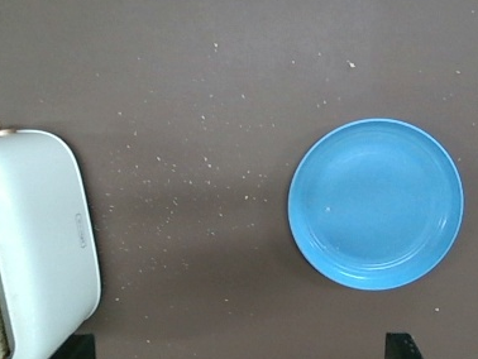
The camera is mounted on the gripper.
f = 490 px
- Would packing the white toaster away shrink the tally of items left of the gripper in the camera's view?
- yes
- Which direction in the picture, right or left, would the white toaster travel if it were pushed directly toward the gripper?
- right
